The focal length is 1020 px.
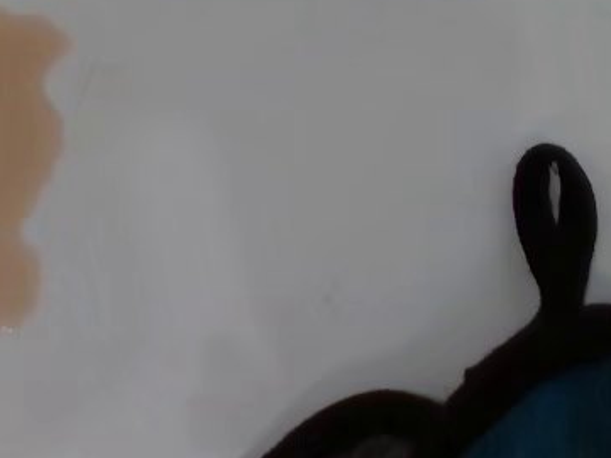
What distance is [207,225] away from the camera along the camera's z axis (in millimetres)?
216

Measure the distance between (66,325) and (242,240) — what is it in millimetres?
40

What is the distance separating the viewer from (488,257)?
0.703ft

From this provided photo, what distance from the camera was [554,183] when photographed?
0.714ft

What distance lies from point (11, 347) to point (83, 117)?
0.051m

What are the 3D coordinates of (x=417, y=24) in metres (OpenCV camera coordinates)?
(0.024, -0.045, 0.223)

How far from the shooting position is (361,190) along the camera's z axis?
21.7 cm

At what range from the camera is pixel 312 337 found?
21.2 centimetres

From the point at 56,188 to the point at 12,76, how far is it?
27 mm

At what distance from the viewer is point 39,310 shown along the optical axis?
0.213 meters

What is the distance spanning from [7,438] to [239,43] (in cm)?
9.5

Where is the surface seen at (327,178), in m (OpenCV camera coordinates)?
(0.005, -0.011, 0.217)

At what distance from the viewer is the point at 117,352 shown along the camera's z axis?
211 mm

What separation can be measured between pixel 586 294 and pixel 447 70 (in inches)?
2.20

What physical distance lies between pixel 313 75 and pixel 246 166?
0.99 inches

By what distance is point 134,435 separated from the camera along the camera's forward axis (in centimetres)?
20.9

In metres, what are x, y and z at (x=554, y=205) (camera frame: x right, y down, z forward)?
(0.052, -0.005, 0.217)

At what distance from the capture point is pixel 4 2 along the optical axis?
223 mm
